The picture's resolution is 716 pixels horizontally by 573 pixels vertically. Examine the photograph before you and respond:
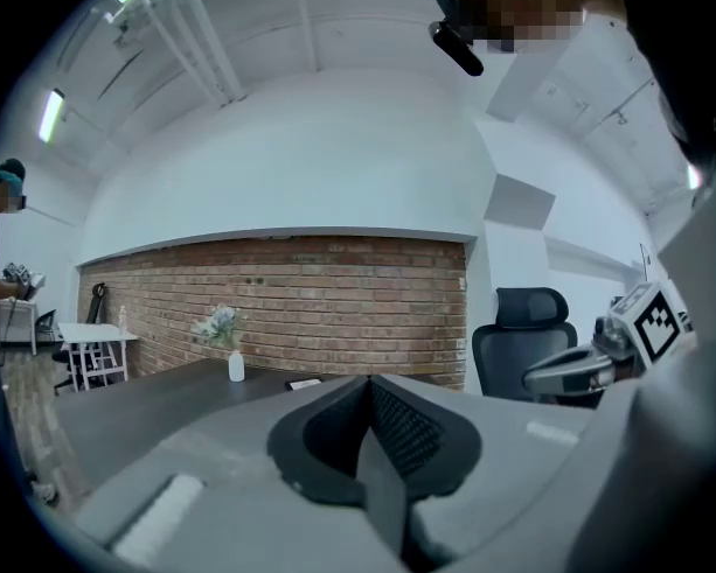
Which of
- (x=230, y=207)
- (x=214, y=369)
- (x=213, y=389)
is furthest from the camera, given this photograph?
(x=230, y=207)

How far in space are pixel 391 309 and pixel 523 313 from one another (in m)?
0.547

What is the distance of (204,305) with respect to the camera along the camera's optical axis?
33.19 inches

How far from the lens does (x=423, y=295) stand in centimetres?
81.3

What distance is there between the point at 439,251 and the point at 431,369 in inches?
23.11

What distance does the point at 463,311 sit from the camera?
798 millimetres

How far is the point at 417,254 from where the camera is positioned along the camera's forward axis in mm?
837

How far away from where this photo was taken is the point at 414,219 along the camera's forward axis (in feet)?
2.364

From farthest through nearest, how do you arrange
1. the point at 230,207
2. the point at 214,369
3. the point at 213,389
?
1. the point at 230,207
2. the point at 214,369
3. the point at 213,389

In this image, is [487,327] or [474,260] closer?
[487,327]

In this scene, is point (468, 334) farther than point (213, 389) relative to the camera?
Yes

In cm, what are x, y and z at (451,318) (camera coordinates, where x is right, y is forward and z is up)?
(45.6, 79.5, -15.6)

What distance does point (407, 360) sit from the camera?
779mm

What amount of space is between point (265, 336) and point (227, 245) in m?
0.577

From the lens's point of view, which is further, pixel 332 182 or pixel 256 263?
pixel 256 263

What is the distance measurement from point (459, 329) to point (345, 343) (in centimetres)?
56.3

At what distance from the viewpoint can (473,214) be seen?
0.710 metres

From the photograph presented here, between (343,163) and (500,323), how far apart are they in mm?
977

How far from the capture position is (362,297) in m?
0.821

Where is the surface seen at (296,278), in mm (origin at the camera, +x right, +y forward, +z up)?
(-305, 842, 40)

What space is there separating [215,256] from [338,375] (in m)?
0.960

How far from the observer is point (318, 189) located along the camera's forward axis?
0.754m

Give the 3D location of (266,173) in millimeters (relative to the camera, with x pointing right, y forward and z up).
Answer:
(-488, 783, 601)
